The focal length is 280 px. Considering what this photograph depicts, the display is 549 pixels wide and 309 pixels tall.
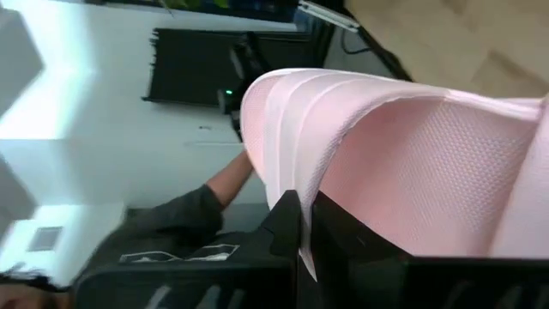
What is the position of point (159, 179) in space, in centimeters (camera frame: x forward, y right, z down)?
(335.7, -146.5, 28.4)

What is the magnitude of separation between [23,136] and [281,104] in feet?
12.449

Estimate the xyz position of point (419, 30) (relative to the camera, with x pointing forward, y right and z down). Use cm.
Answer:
(43.8, 21.9, -19.9)

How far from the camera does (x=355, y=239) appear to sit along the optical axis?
68mm

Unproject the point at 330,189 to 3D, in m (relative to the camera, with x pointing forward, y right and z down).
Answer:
(0.152, 0.027, 0.018)

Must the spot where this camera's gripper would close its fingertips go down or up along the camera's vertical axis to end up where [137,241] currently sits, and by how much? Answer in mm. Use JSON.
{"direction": "down", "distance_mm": 204}

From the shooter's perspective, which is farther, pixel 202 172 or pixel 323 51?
pixel 202 172

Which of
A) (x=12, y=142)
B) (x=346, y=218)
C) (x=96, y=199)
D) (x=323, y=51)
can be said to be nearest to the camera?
(x=346, y=218)

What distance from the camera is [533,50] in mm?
284

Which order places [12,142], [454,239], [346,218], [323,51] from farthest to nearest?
[12,142]
[323,51]
[454,239]
[346,218]

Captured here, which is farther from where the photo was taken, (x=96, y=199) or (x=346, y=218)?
(x=96, y=199)

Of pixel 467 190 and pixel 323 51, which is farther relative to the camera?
pixel 323 51

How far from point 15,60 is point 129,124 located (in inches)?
48.48

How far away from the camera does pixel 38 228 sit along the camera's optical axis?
9.784 ft

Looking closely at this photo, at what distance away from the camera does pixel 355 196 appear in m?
0.153

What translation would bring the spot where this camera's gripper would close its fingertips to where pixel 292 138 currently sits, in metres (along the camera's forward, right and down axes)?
(0.007, -0.005, -0.026)

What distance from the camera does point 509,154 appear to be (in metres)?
0.119

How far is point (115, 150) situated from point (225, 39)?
72.57 inches

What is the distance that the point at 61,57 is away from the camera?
3.168 meters

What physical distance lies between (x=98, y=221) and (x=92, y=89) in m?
1.496

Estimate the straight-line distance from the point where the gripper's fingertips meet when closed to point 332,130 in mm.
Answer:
33

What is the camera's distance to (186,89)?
3.264 m

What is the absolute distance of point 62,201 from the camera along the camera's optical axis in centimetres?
325.1

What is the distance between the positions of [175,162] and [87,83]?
1339 mm

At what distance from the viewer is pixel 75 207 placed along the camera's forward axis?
3187 mm

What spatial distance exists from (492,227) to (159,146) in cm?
332.0

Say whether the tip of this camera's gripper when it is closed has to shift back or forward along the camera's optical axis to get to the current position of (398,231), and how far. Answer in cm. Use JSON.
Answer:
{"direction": "forward", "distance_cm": 4.0}
